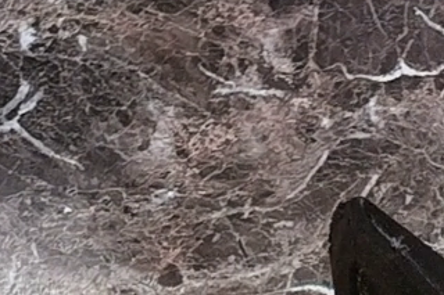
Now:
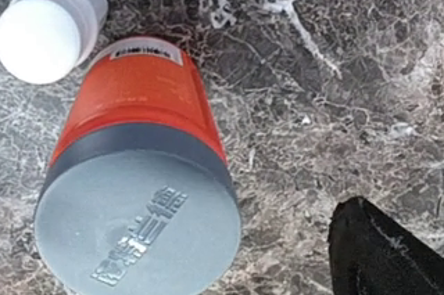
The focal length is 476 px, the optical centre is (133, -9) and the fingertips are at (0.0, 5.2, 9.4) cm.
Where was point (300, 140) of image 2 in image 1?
[70, 227]
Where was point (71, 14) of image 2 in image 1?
out of view
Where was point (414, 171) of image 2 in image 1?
[196, 225]
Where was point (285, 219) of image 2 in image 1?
[91, 294]
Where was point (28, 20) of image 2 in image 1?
out of view
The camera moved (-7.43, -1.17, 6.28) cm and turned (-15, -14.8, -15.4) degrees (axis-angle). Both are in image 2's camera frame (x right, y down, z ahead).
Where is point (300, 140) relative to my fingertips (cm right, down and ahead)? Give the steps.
Same point in image 1: (70, 227)
Lens distortion: too large to triangulate
Estimated depth ≈ 21.2 cm
Right of the camera ≈ 8.0 cm
Down from the camera ≈ 7.2 cm
Offset = (right, down, depth) - fingertips = (8.0, 7.2, 21.2) - (0.0, 5.2, 9.4) = (8.0, 2.0, 11.8) cm
Between the fingers? no
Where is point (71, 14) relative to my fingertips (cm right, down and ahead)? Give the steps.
Same point in image 1: out of view, so can't triangulate
Estimated depth ≈ 14.6 cm
Right of the camera = (x - centre x) · depth / focal length = (71 - 133) · 14.6 / 476 = -1.9 cm
Down from the camera = (y - centre y) · depth / focal length = (14 - (-9)) · 14.6 / 476 = 0.7 cm
Offset = (right, down, depth) - fingertips = (-1.9, 0.7, 14.6) - (0.0, 5.2, 9.4) = (-1.9, -4.5, 5.2) cm
Between the fingers? no
